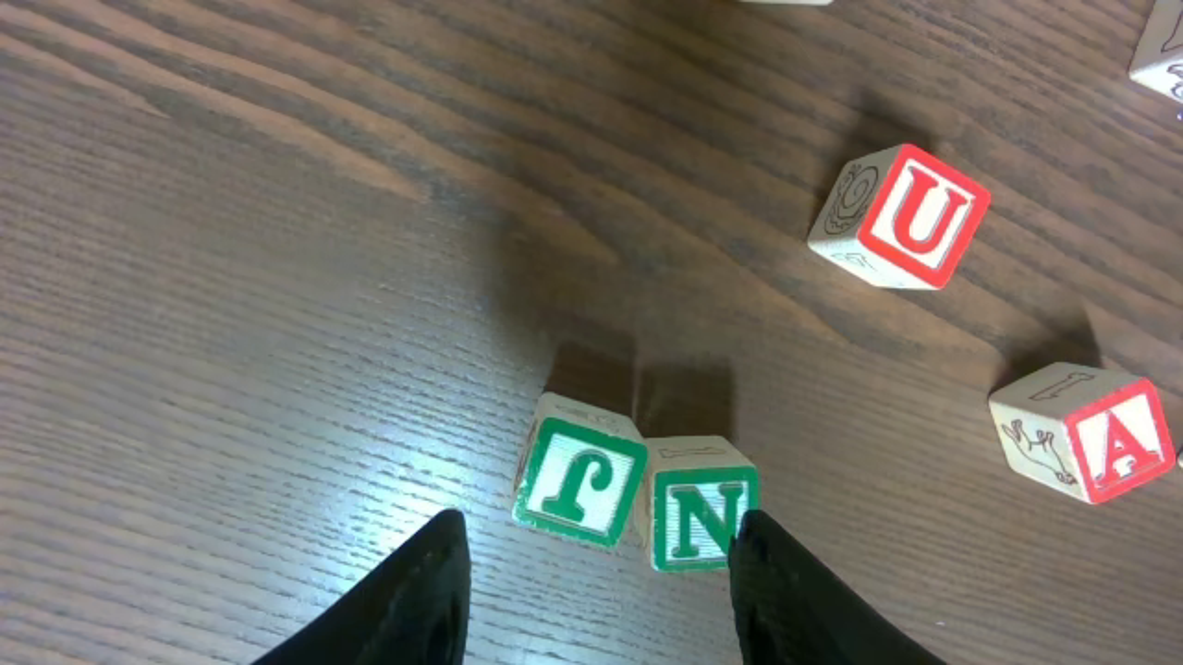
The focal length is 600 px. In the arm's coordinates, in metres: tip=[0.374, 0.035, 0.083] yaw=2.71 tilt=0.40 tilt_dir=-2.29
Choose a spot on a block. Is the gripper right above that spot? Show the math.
Block: at (901, 215)
Where the gripper would land: (562, 446)
Error right in the picture ~ 0.091 m
Error up in the picture ~ 0.062 m
Picture right, in the arm's axes = (cos(yaw), sin(yaw)) = (cos(2.71), sin(2.71)) = (-0.908, 0.418)
Picture up, in the arm's axes = (-sin(yaw), cos(yaw)) = (-0.418, -0.908)
Move = error right * picture right + error up * picture up = 0.091 * (-0.908, 0.418) + 0.062 * (-0.418, -0.908) = (-0.109, -0.018) m
Goal = tip + move = (0.374, 0.035) + (-0.109, -0.018) = (0.265, 0.017) m
Distance to move = sqrt((-0.109)**2 + (-0.018)**2) = 0.110 m
Lined up (within 0.02 m)? 0.110 >= 0.02, so no
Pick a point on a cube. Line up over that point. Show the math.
Cube: at (581, 468)
Where the gripper would land: (562, 446)
Error right in the picture ~ 0.005 m
Error up in the picture ~ -0.006 m
Picture right, in the arm's axes = (cos(yaw), sin(yaw)) = (cos(2.71), sin(2.71)) = (-0.908, 0.418)
Picture up, in the arm's axes = (-sin(yaw), cos(yaw)) = (-0.418, -0.908)
Move = error right * picture right + error up * picture up = 0.005 * (-0.908, 0.418) + (-0.006) * (-0.418, -0.908) = (-0.002, 0.008) m
Goal = tip + move = (0.374, 0.035) + (-0.002, 0.008) = (0.372, 0.043) m
Distance to move = sqrt((-0.002)**2 + 0.008**2) = 0.008 m
Lined up before the move (within 0.02 m)? 0.008 < 0.02, so yes
